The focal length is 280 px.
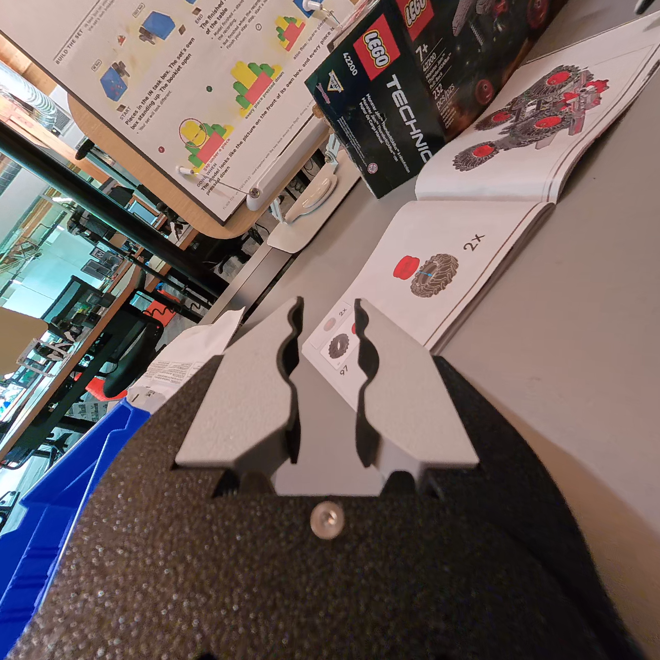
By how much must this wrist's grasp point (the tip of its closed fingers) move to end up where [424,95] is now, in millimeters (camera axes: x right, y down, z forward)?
(88, -203, 104)

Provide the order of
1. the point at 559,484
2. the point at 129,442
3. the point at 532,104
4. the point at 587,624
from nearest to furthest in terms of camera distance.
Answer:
the point at 587,624 → the point at 129,442 → the point at 559,484 → the point at 532,104

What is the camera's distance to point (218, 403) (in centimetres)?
7.7

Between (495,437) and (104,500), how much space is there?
0.09 m

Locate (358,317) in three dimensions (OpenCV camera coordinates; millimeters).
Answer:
(13, -6, 128)

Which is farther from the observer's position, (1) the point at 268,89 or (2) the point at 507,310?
(1) the point at 268,89

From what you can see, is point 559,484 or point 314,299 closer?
point 559,484

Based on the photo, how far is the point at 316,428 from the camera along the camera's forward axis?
22.3 centimetres

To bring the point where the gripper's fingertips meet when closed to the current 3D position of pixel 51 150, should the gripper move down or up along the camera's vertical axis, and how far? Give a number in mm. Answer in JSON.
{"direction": "up", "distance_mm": 2737}

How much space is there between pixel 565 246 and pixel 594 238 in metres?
0.01

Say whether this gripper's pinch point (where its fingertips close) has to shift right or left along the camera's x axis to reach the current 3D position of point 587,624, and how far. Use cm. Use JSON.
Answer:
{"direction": "right", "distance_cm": 3.9}

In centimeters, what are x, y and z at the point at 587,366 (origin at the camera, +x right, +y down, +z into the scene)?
(12.5, 1.8, 13.4)

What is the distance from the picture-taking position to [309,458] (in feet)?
0.70

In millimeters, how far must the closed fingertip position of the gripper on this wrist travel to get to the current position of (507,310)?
113

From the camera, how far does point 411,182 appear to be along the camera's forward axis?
316mm

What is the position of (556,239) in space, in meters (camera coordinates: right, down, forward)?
(0.144, -0.057, 0.175)

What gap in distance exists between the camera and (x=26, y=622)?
0.836 ft

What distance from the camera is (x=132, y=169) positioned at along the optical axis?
317 millimetres

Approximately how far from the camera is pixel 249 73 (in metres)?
0.31

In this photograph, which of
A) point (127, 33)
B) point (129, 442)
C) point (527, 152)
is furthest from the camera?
point (127, 33)

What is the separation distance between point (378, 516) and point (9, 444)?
2.19 m

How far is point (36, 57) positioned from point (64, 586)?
0.49 m

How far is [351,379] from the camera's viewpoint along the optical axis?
223 mm

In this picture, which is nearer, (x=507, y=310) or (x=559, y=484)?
(x=559, y=484)

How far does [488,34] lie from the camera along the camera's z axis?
0.26 meters

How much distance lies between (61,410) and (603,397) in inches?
85.81

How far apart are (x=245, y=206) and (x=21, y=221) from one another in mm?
6790
